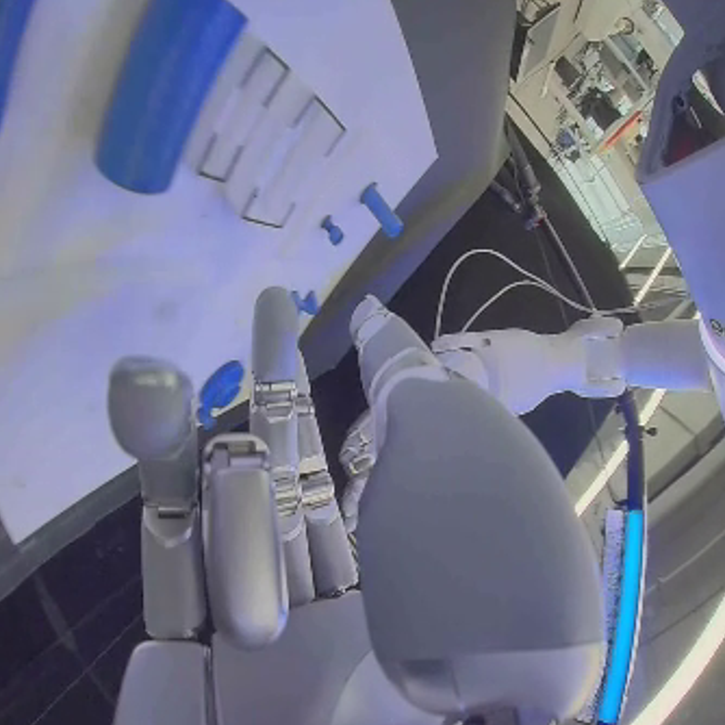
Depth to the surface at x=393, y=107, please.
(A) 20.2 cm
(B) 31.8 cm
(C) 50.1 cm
A
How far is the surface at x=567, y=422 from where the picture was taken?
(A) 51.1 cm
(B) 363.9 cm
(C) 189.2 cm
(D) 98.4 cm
D
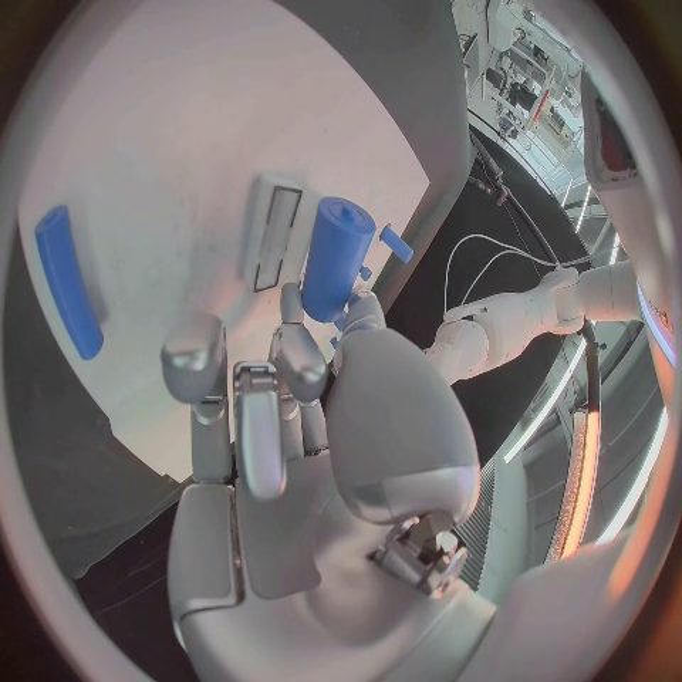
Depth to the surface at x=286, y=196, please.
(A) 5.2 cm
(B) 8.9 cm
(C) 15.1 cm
B
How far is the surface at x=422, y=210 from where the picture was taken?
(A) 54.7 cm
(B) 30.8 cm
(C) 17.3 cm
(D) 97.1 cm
B
